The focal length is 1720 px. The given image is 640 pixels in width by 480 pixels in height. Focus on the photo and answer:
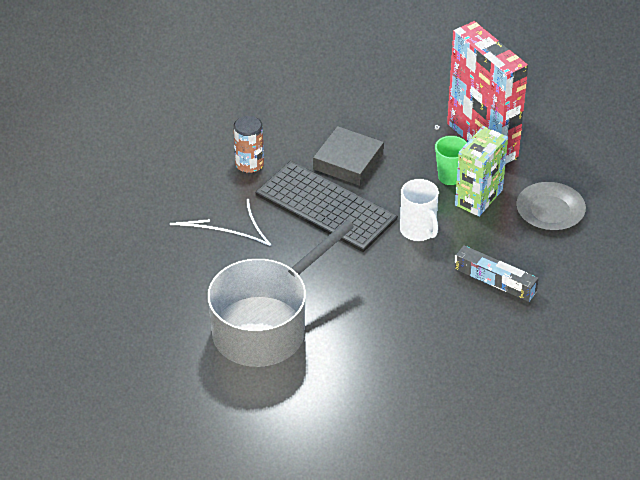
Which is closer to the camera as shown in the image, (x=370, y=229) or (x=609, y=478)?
(x=609, y=478)

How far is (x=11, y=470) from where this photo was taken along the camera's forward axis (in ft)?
10.945

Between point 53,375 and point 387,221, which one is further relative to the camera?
point 387,221

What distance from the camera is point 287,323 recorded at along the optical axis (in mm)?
3454

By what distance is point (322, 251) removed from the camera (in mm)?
3578

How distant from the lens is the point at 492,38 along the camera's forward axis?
3.821 m

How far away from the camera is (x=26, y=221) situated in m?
3.818

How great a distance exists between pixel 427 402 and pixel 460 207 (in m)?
0.567

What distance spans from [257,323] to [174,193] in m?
0.444

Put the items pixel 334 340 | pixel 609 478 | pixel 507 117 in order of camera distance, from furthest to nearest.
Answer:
1. pixel 507 117
2. pixel 334 340
3. pixel 609 478

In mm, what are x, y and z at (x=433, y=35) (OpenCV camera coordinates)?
(283, -509, 4274)

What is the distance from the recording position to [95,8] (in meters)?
4.355

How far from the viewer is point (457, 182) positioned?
3797mm

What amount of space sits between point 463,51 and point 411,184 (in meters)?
0.338

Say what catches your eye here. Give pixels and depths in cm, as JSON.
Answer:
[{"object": "keyboard", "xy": [326, 205], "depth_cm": 382.6}, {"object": "cup", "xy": [448, 158], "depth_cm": 382.3}]

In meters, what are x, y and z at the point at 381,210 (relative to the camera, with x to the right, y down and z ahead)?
(0.137, -0.066, 3.814)

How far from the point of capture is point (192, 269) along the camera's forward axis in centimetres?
371.3

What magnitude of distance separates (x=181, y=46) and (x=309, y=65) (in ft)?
1.069
